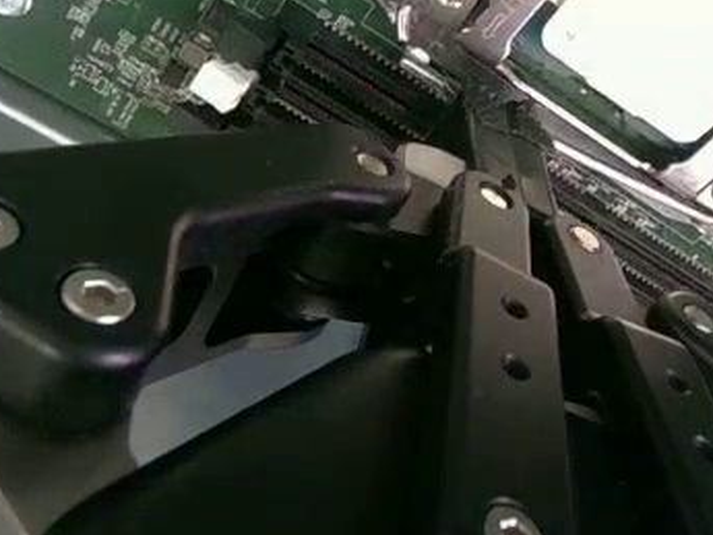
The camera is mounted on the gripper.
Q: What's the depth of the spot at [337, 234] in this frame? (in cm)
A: 10.6
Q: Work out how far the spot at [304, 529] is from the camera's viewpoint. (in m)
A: 0.067
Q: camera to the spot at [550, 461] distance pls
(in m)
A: 0.073
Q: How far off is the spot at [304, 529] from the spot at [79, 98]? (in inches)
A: 4.9
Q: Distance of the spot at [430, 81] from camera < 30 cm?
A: Yes.
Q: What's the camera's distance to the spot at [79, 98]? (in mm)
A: 166
